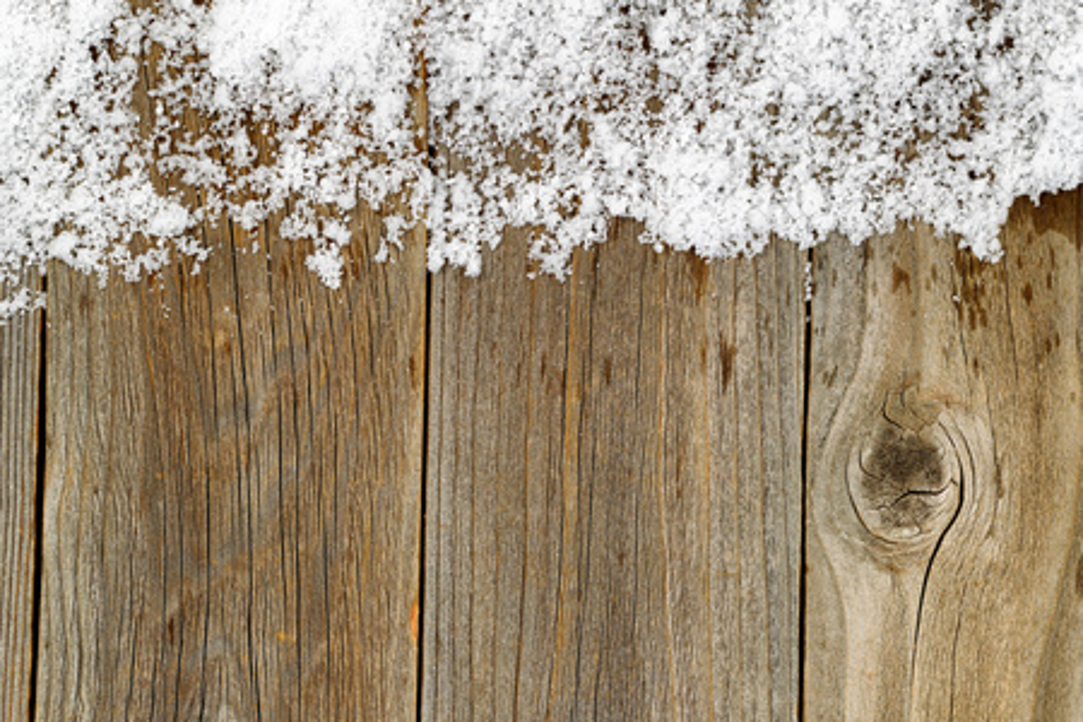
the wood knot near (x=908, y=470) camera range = 12.6in
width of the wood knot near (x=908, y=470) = 1.7in
